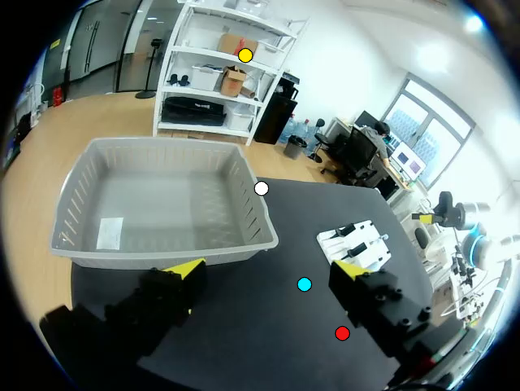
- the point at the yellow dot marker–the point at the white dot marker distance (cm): 155.3
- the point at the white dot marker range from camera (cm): 41.2
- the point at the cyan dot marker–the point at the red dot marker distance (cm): 13.4
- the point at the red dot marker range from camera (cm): 22.7
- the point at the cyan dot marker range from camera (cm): 28.0
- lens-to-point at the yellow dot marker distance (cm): 118.3
